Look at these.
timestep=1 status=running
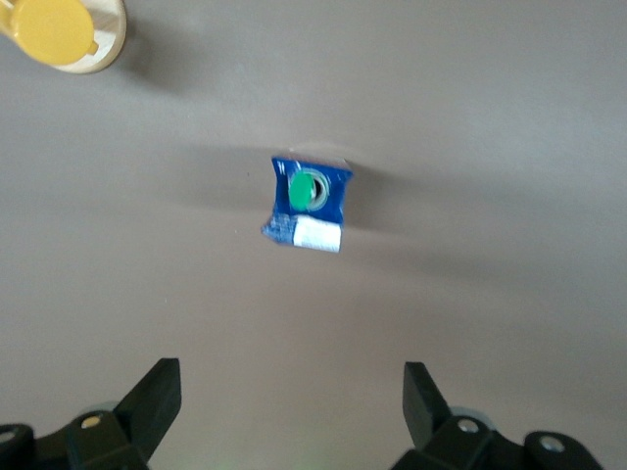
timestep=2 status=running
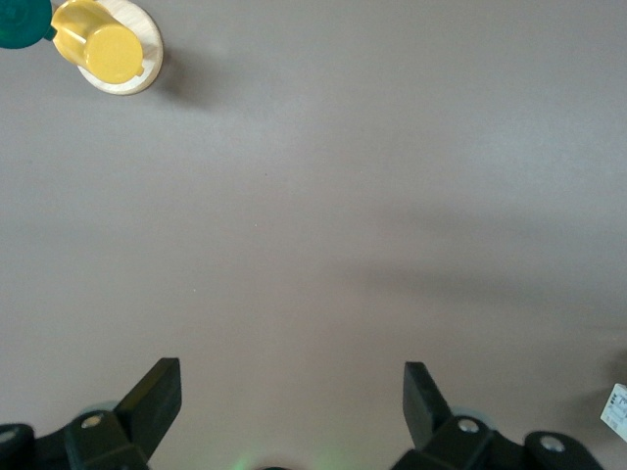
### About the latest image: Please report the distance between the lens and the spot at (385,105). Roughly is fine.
The photo places the spot at (385,105) at a depth of 56 cm.

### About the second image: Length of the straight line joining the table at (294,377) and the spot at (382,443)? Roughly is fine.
The distance of the table at (294,377) from the spot at (382,443) is about 20 cm.

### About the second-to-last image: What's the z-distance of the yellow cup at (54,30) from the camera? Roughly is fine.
From the lens, the yellow cup at (54,30) is about 33 cm away.

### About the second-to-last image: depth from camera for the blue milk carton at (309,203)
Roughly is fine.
The distance between the lens and the blue milk carton at (309,203) is 32 cm.

